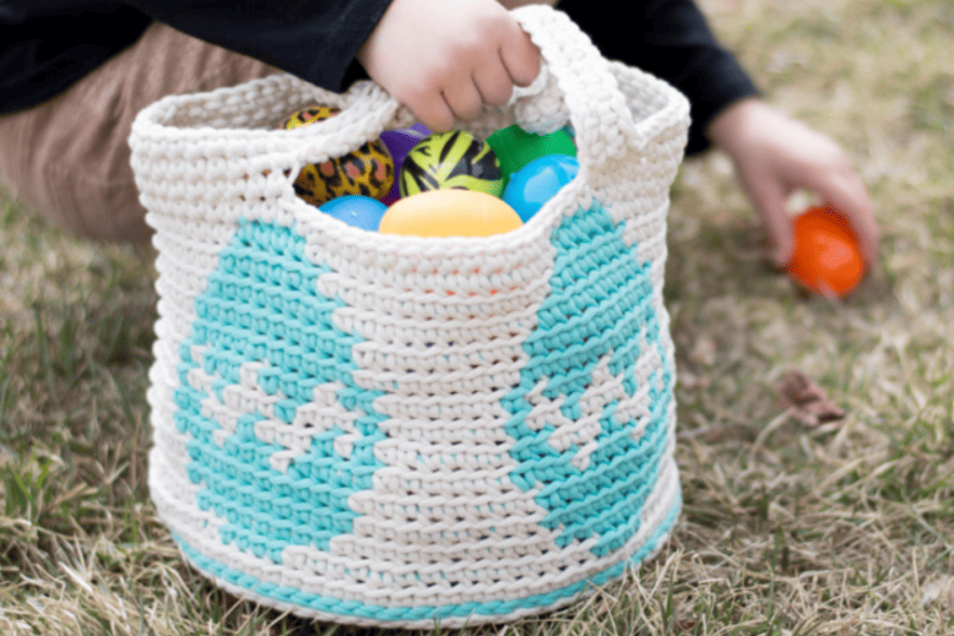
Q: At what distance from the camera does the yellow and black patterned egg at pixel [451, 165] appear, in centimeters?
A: 55.7 centimeters.
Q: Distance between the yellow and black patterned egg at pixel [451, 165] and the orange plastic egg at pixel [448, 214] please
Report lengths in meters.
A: 0.043 meters.
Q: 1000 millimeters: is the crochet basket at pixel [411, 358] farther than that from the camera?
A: No.
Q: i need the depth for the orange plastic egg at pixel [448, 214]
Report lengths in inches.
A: 20.5 inches.
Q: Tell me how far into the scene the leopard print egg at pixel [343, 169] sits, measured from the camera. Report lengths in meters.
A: 0.553 meters.
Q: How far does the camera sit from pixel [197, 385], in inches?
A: 21.0 inches.
